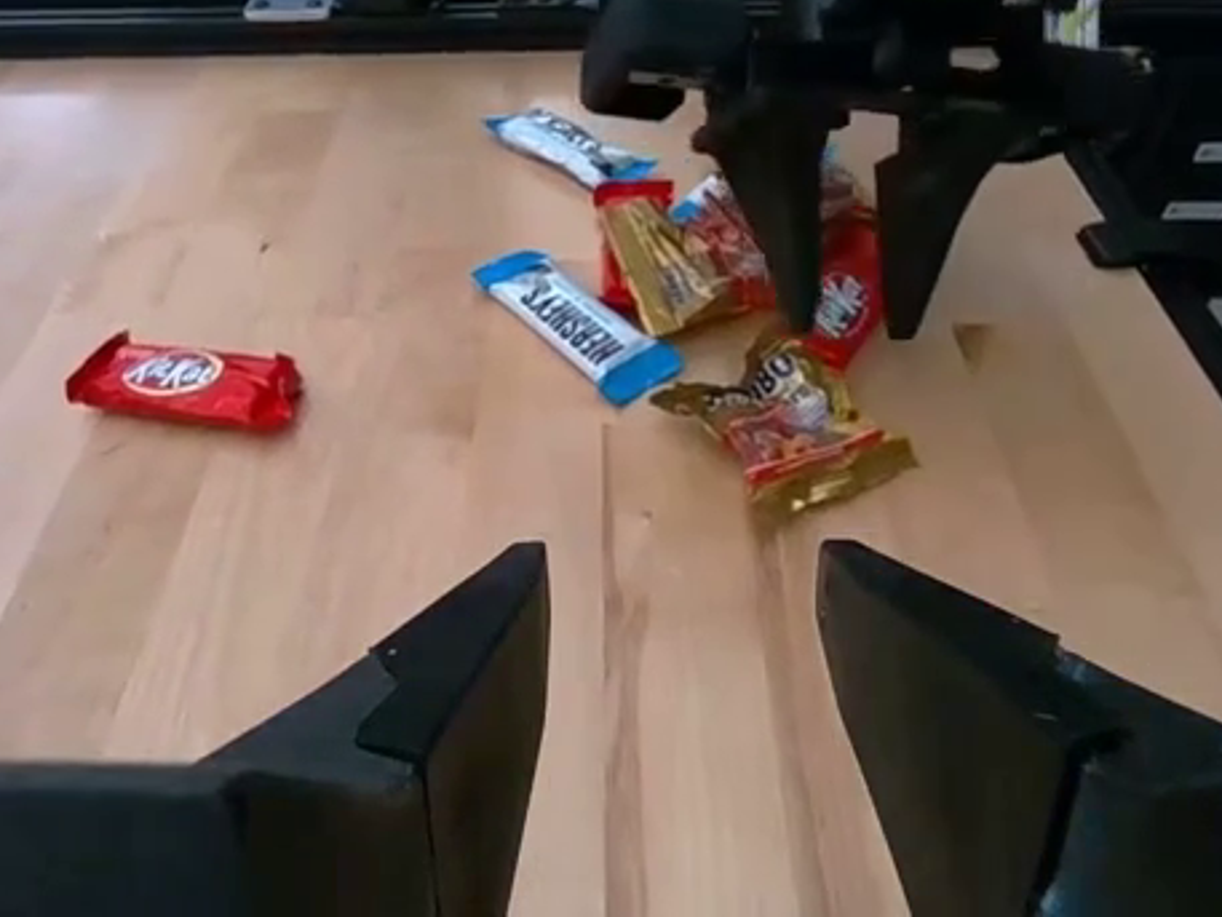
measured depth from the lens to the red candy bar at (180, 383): 12 inches
